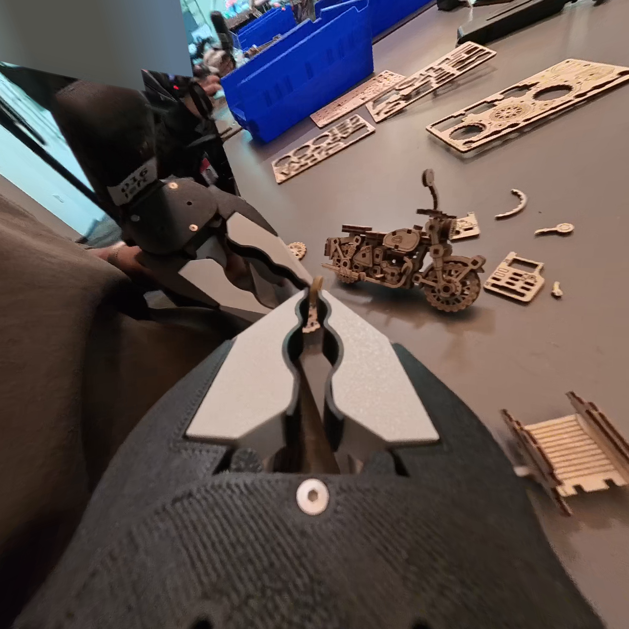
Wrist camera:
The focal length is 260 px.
> Now determine: the spot at pixel <445, 455> or the spot at pixel <20, 289>, which is farther from the camera?
(a) the spot at pixel <20, 289>
(b) the spot at pixel <445, 455>
(a)
> Distance, the spot at pixel <615, 228> to the spot at pixel <117, 388>?
(a) 584 mm
(b) 354 mm
(c) 962 mm
(d) 215 mm
(b)
> Of the two, the spot at pixel <117, 388> and the spot at pixel <48, 322>, which is closest to the camera?
(a) the spot at pixel <48, 322>
(b) the spot at pixel <117, 388>
(a)
> whats closer to the camera the spot at pixel <615, 228> or the spot at pixel <330, 15>
(a) the spot at pixel <330, 15>
(b) the spot at pixel <615, 228>
(b)
> What's the camera depth reading for the spot at pixel <60, 524>?
(a) 123 mm
(b) 186 mm
(a)
